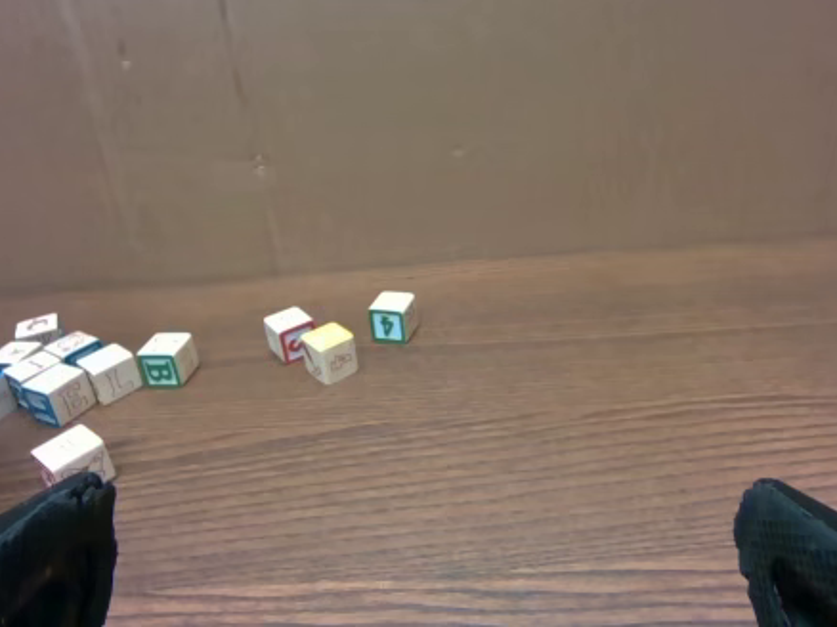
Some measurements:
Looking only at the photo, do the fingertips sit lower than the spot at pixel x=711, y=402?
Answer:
Yes.
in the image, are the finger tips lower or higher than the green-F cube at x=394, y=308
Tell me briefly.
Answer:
In the image, the finger tips appear lower than the green-F cube at x=394, y=308.
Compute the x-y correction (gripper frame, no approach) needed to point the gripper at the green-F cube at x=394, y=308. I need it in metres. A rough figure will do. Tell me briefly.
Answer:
Shift 0.04 meters left and 0.15 meters down.
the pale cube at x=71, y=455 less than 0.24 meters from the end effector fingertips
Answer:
No.
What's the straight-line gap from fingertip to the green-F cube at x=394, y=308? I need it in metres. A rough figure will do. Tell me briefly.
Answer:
The fingertips are 0.39 meters from the green-F cube at x=394, y=308.
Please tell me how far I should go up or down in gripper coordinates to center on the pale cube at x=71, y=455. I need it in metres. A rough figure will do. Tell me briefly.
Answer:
The gripper should go 0.17 meters down.
